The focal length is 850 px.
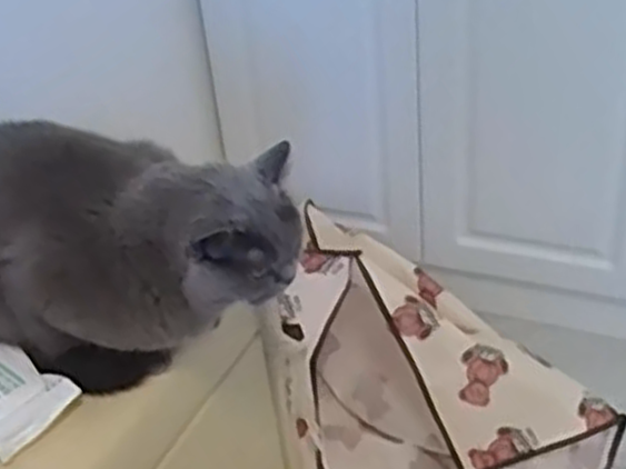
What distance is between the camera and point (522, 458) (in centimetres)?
122.4

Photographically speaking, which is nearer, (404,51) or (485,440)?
(485,440)

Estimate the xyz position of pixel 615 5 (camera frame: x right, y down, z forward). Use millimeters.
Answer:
(435, -331, 1238)

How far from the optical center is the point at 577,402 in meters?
1.20

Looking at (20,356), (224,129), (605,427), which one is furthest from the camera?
(224,129)

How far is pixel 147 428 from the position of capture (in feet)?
2.68

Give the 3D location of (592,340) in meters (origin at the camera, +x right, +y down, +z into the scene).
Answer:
(0.499, 0.190, 1.538)

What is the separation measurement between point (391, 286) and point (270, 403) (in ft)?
1.35

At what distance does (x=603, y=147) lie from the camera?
4.435 ft

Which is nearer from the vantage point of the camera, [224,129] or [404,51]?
[404,51]

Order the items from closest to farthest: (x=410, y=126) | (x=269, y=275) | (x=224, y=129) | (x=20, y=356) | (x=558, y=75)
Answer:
(x=269, y=275) < (x=20, y=356) < (x=558, y=75) < (x=410, y=126) < (x=224, y=129)

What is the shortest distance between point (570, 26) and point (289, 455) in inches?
29.74

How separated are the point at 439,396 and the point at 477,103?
0.50m

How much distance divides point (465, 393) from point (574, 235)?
0.38 metres

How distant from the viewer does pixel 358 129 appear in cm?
157.4

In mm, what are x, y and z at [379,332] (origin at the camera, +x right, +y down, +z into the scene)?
(115, 170, 1474)

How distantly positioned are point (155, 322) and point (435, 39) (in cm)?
82.5

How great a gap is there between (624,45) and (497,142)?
259 mm

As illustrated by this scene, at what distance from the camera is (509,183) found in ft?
4.78

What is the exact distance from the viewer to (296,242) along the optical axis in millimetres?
734

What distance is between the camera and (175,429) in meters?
0.86

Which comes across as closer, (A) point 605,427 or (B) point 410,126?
(A) point 605,427

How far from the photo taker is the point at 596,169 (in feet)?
4.49
